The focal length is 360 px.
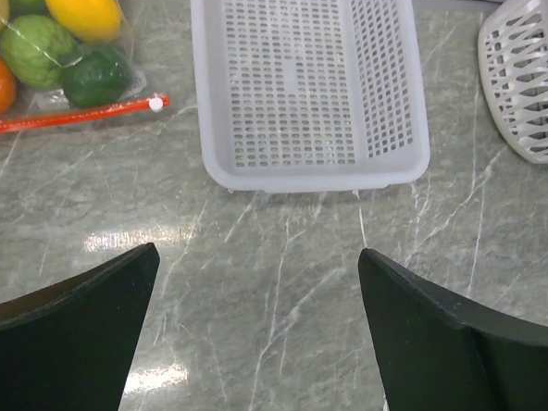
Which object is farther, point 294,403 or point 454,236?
point 454,236

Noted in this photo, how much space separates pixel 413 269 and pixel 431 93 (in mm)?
276

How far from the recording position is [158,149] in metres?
0.461

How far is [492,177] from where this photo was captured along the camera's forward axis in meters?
0.573

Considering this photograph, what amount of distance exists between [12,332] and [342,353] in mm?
470

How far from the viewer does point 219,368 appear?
1.451 ft

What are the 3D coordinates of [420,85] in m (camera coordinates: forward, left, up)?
(0.437, -0.176, 0.144)

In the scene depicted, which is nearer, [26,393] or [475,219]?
[26,393]

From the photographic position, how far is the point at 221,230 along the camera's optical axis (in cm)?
46.5

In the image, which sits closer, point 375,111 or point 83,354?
point 83,354

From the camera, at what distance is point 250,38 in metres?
0.509

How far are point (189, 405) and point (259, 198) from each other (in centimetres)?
27.0

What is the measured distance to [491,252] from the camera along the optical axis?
554 millimetres

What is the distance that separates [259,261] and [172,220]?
4.82 inches

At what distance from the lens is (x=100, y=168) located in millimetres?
442

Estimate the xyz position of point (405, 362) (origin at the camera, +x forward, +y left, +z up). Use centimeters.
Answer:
(9.7, -3.6, -4.3)

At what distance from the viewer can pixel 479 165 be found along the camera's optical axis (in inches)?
22.44

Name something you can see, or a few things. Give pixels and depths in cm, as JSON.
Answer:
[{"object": "zip-top bag", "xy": [68, 115], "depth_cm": 40.7}]
